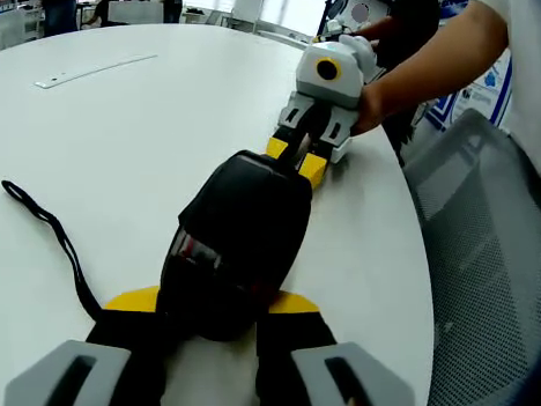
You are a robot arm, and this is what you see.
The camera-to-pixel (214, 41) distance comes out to 79.7 cm.
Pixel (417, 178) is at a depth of 37.2 cm.
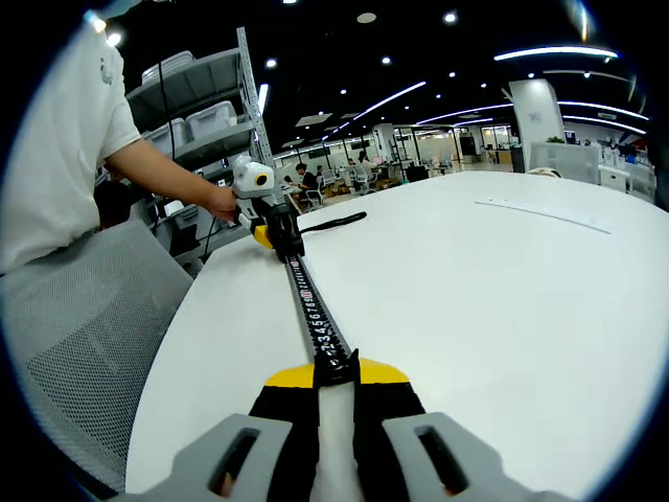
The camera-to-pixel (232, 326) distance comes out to 20.1 cm.
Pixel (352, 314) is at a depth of 17.8 cm.
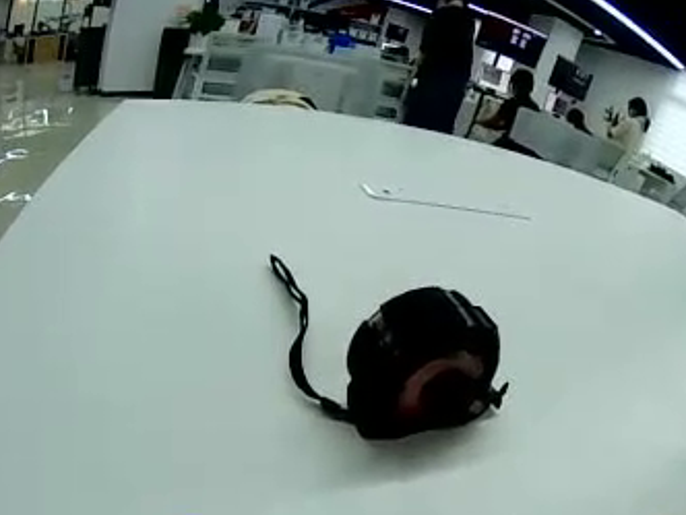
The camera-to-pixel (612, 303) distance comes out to 48.4 cm.
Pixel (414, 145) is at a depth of 98.3 cm.
